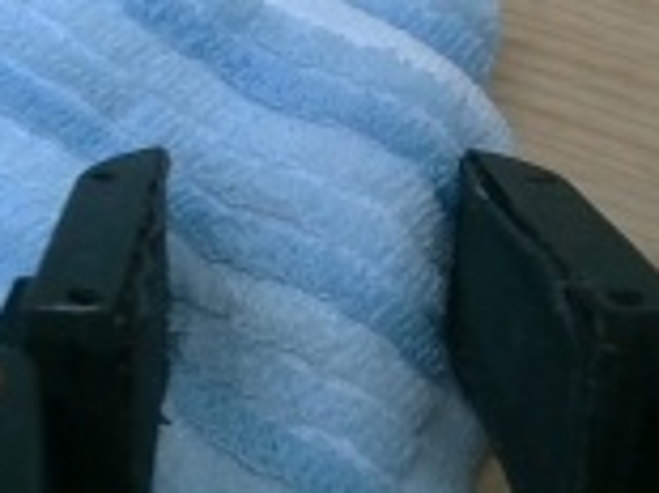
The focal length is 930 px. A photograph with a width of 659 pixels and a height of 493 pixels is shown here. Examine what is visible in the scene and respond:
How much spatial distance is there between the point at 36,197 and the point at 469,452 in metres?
0.053

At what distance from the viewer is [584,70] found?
130 mm

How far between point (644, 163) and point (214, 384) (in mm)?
65

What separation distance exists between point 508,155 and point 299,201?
2.3 centimetres

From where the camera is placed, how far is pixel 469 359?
3.45 inches

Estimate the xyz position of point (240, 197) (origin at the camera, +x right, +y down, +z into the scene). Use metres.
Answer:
(-0.010, -0.005, 0.101)

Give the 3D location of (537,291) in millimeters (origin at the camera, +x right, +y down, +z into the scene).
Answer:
(16, 3, 75)

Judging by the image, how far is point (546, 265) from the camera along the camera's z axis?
75mm

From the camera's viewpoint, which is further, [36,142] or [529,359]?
[36,142]

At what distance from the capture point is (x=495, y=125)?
4.03 inches

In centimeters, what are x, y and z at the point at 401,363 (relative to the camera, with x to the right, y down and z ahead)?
(0.7, 1.2, 9.6)

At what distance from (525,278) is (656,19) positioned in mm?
73

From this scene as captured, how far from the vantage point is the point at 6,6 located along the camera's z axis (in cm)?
10.9

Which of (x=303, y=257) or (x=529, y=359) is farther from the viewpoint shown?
(x=303, y=257)

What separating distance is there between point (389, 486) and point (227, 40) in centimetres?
5.3

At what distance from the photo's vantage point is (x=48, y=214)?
0.096 m

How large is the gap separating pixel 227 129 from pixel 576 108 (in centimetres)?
5.1

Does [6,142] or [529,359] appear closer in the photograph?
[529,359]

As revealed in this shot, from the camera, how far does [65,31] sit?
0.108 meters

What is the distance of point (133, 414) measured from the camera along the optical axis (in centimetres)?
6.9

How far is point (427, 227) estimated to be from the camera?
0.097m
